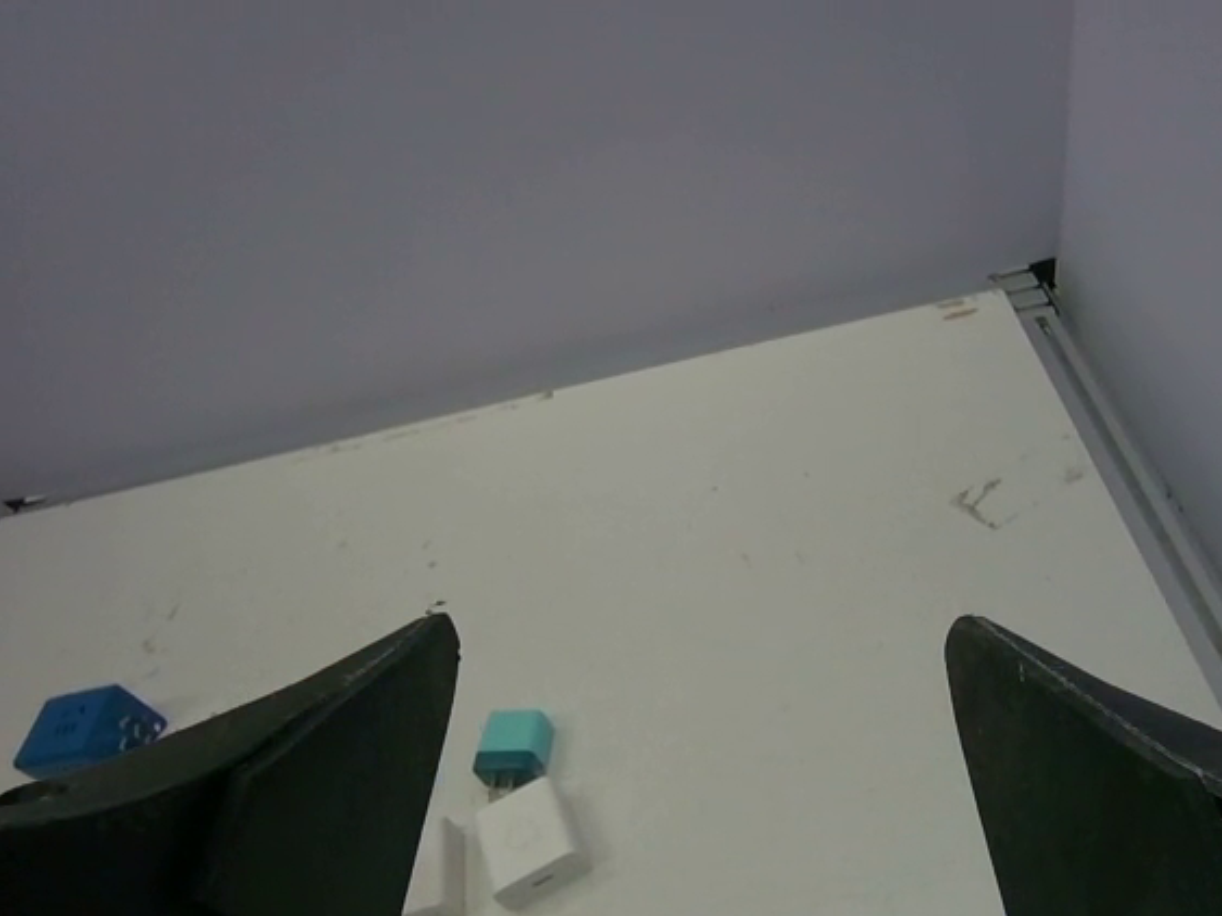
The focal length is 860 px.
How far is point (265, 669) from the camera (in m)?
0.684
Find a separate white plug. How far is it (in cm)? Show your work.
Pixel: (532, 856)
Opposite edges: (502, 796), (549, 891)
Size in the image = √((549 - 502)² + (891 - 796)²) = 106 px
Actual size ≈ 6.2 cm
Distance = focal length × actual size / size in the image = 860 × 6.2 / 106 = 50.3 cm
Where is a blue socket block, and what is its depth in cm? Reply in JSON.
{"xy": [79, 728], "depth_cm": 60.4}
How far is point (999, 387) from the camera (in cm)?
69.8
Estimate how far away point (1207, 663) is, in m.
0.509
